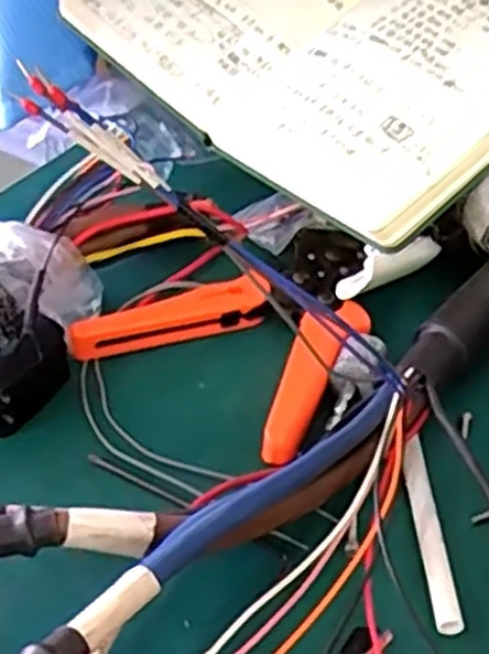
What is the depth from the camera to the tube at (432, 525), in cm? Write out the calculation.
Edges: (408, 440), (453, 637)
Real size across the view ≈ 8.7 cm
Size in pixels = √((453 − 408)² + (637 − 440)²) = 202 px
Focal length ≈ 840 px
Distance = focal length × real size / size in pixels = 840 × 8.7 / 202 = 36.2 cm
